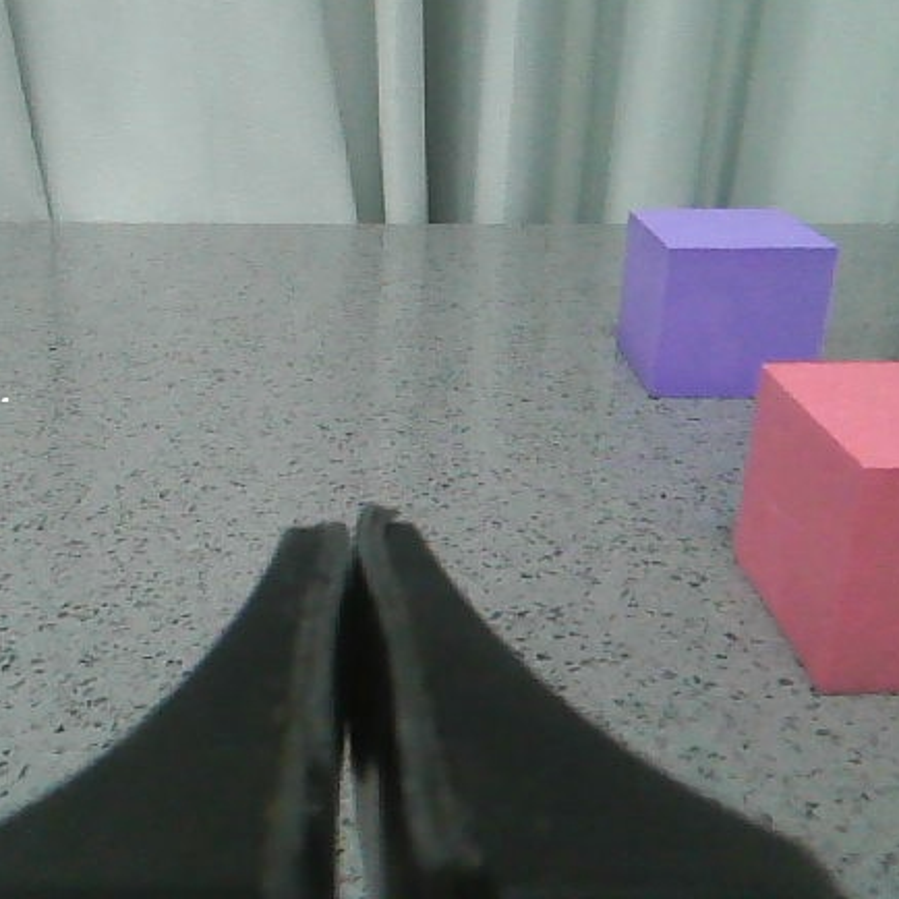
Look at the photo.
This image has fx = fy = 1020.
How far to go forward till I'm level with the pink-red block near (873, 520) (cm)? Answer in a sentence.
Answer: Moving straight along its axis, the tool tip reaches the level of the pink-red block near (873, 520) after 9.7 centimeters.
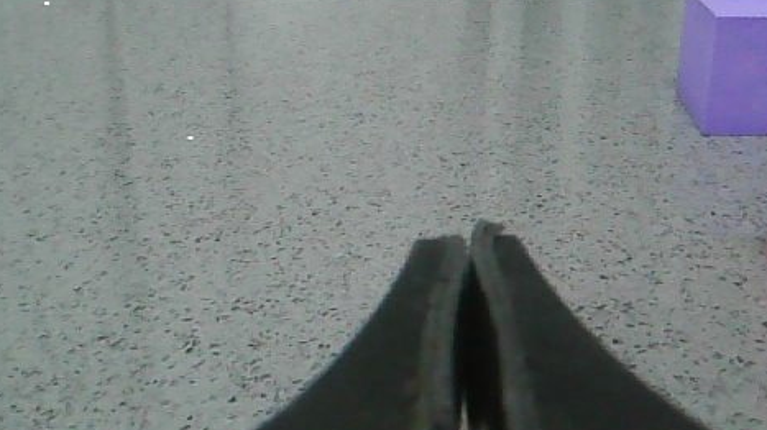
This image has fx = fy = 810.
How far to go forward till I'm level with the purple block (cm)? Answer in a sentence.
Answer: Moving straight along its axis, the tool tip reaches the level of the purple block after 26.1 centimeters.
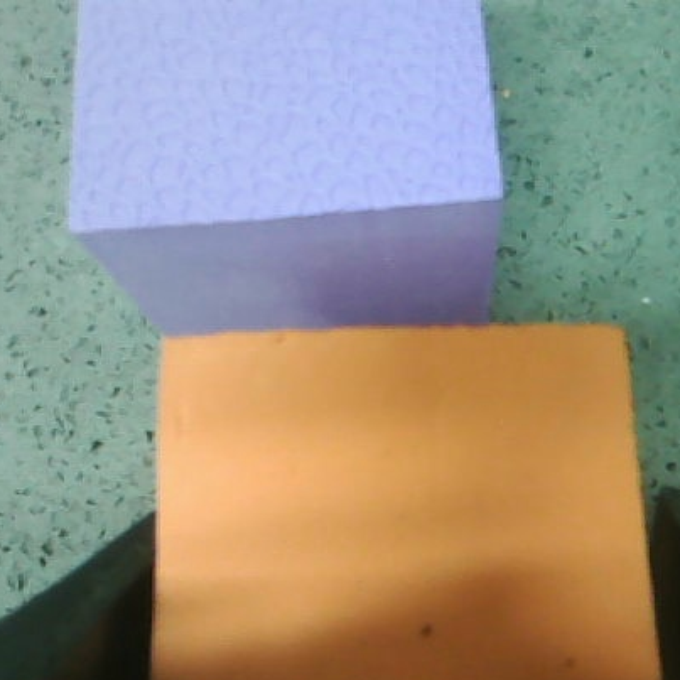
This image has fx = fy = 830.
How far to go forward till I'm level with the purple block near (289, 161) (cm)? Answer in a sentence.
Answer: Moving straight along its axis, the tool tip reaches the level of the purple block near (289, 161) after 2.0 centimeters.
